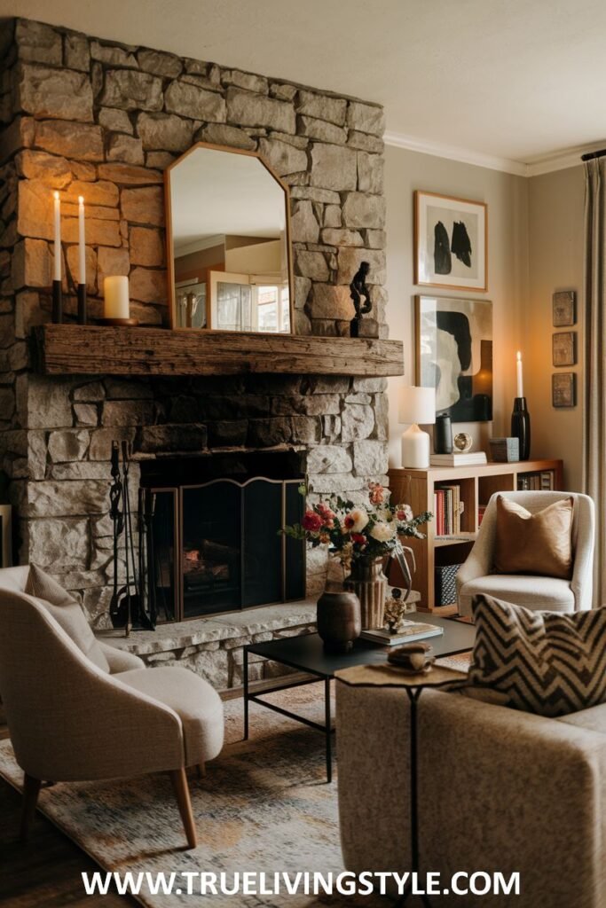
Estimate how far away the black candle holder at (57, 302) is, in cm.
367.6
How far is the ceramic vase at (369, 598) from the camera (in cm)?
344.9
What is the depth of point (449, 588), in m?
5.148
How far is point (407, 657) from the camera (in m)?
2.229
